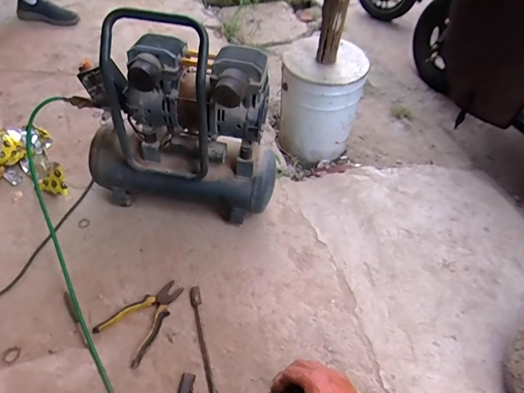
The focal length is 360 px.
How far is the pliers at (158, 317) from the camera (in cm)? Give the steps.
Opposite edges: (92, 332), (183, 288)
Real size parallel to the image plane ~ 21.6 cm
Size in the image = sqrt((183 - 92)**2 + (332 - 288)**2) = 101 px
Distance from the camera = focal length * real size / size in the image = 360 * 21.6 / 101 = 77.0 cm
